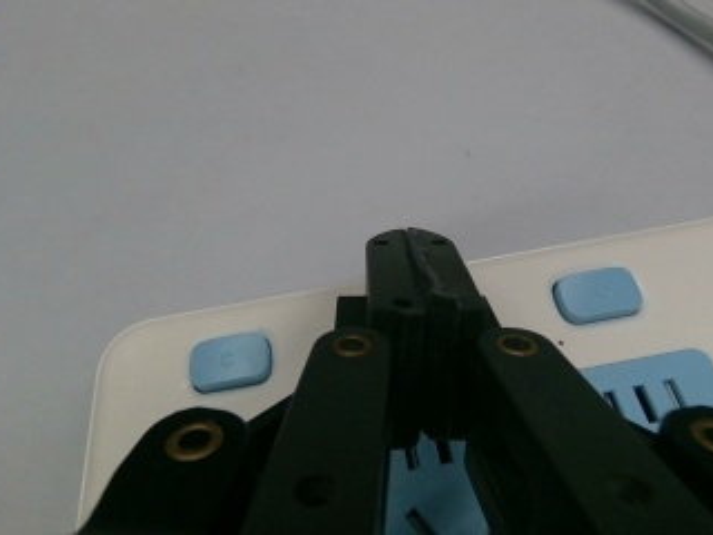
In camera coordinates, the spot at 620,59 has a depth of 18.8 cm.
In this image, the depth of the spot at 286,281 is roughly 15.4 cm.
The estimated distance from the spot at 286,281 to the spot at 177,210 is 5.2 cm.
The camera sees the spot at 502,411 at a depth of 6.4 cm.
distance from the spot at 573,226 to the spot at 502,411 is roughly 10.6 cm
The straight-line distance between the spot at 23,212 and the spot at 620,59 is 23.6 cm.
The spot at 23,212 lies at roughly 18.1 cm from the camera.
